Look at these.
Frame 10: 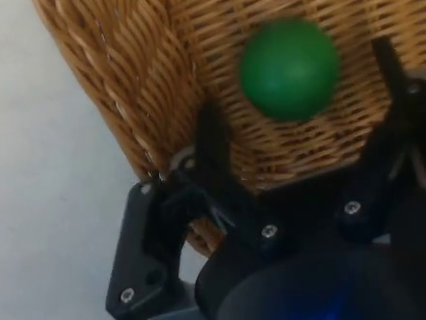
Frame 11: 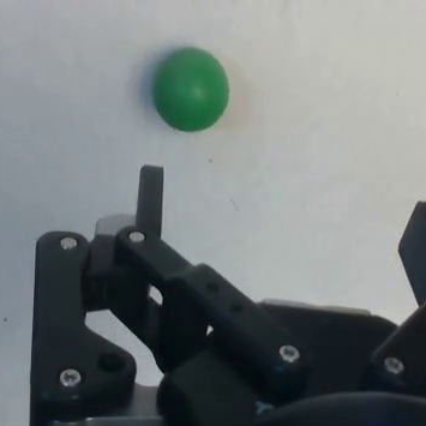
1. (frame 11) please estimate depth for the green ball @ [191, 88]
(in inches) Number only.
15.0
